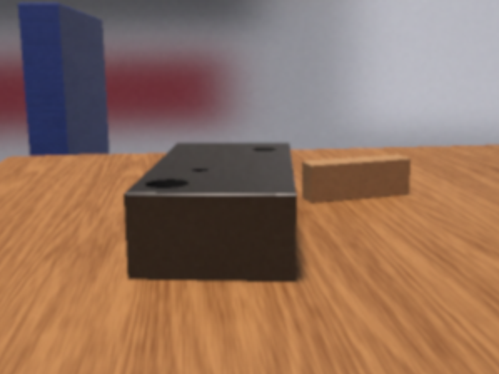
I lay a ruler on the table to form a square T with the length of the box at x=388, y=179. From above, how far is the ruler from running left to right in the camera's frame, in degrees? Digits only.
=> 72
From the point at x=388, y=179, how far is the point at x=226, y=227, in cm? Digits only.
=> 26.0
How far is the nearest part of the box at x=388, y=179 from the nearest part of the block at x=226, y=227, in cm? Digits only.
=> 1.5
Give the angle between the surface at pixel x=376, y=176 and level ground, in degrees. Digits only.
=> 90
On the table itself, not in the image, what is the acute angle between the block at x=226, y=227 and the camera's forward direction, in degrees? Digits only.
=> 3
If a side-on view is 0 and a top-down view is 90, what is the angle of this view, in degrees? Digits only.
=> 13
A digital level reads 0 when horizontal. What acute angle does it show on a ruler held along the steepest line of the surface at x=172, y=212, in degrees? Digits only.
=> 90
